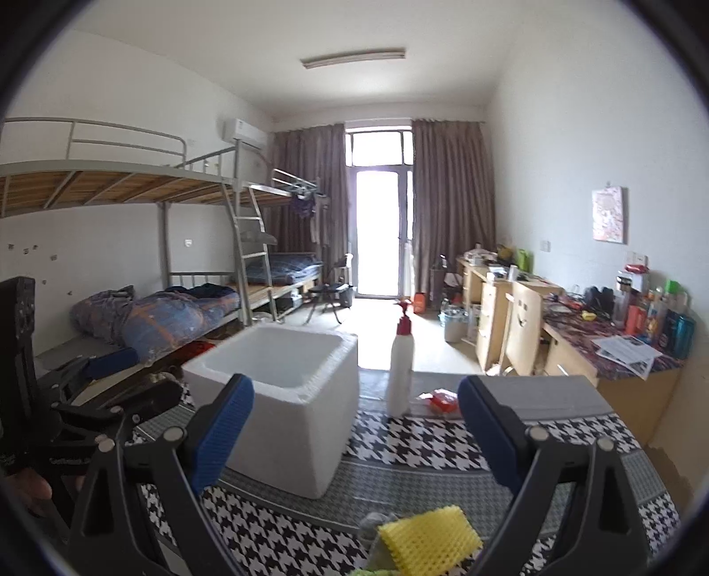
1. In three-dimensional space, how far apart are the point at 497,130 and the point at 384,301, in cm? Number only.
298.3
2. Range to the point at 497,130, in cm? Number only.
265.2
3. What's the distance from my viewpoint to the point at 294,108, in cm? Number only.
337.0
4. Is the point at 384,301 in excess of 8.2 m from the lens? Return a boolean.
false
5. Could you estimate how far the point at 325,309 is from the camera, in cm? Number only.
362.3
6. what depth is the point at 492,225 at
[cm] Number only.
335.0
